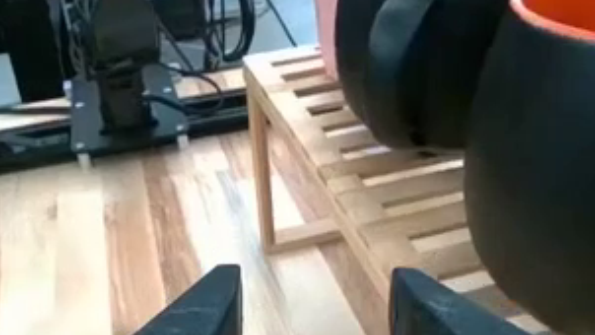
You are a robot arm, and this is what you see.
- How far away does the spot at pixel column 251, row 322 sit from the point where this was shot, in inches? Just the number.
= 18.8
- Does the gap between the lens and the spot at pixel column 24, row 2 exceed 90 in?
= Nope
- How far does the spot at pixel column 280, row 300 lie from the point of view of this shot, in inches? Just the number.
= 19.5
- Estimate the true distance between the spot at pixel column 462, row 123 and the spot at pixel column 24, row 2. [inches] Just the number.
= 34.9
- depth of the spot at pixel column 501, row 131
[inches] Just the number.
= 7.7
- What distance is the spot at pixel column 154, row 270 from the camera at, in inches? Just the number.
= 21.0
- Which is the closer of the two, the spot at pixel column 590, row 0 or the spot at pixel column 462, row 123?
= spot at pixel column 590, row 0
- If you stretched a string from the spot at pixel column 154, row 270 straight to the spot at pixel column 251, row 322, how long would it be, in inches? Just the number.
= 4.2
